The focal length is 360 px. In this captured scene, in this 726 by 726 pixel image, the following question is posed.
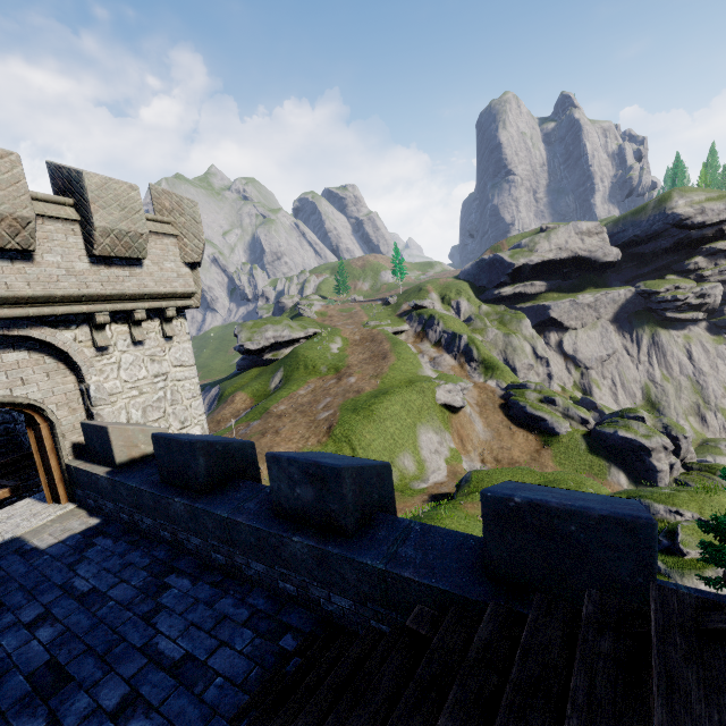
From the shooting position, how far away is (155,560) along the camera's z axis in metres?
6.27

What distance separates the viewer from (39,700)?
160 inches

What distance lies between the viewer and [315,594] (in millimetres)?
4711

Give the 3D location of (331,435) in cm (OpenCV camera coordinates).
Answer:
(-282, 651, 3278)

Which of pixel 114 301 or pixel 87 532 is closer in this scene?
pixel 87 532

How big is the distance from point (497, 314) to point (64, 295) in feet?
213

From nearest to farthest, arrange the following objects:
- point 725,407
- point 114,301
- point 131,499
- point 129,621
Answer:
1. point 129,621
2. point 131,499
3. point 114,301
4. point 725,407

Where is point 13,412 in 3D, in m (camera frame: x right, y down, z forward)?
(-12.85, 1.81, 13.33)

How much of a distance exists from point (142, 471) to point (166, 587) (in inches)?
106

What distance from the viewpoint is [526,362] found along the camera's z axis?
185ft

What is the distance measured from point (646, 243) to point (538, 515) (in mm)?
82673

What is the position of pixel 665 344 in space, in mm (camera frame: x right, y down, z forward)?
(52649, -3260, 63219)

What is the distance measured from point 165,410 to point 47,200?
5.84 m

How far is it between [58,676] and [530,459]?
121ft

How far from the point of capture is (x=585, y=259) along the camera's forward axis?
213 feet

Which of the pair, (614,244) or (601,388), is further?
(614,244)

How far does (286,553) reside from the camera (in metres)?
4.84

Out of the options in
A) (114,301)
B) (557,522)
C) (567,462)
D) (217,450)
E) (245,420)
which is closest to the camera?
(557,522)

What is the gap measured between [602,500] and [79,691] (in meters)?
6.06

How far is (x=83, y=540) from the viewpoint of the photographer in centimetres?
715

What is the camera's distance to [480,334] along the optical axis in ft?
199

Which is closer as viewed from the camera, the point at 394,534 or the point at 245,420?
the point at 394,534

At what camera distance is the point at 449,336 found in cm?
5384
